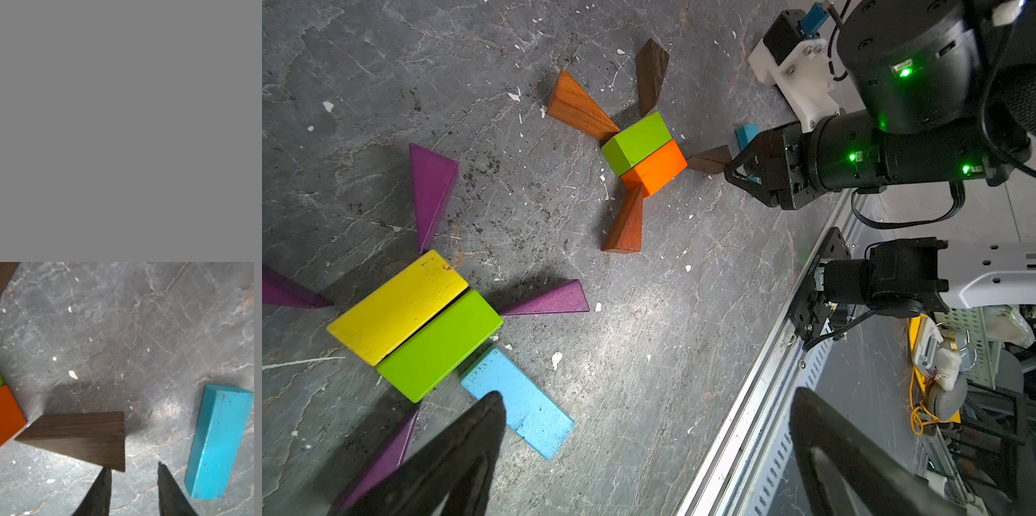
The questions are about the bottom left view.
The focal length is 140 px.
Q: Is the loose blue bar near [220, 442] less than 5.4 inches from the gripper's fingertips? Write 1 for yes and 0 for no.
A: 1
